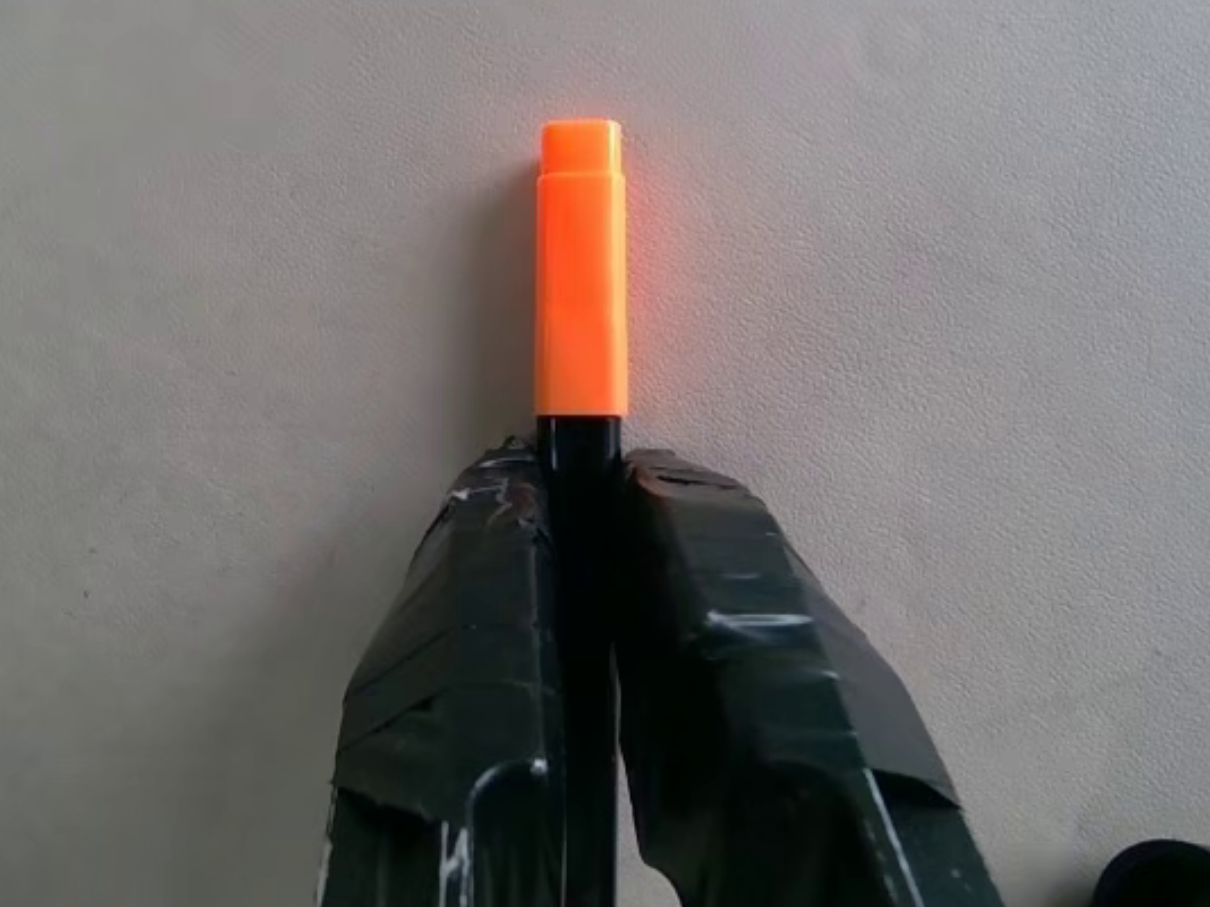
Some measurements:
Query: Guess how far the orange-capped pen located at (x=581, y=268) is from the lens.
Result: 98 mm
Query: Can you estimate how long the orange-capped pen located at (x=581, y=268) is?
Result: 32 mm
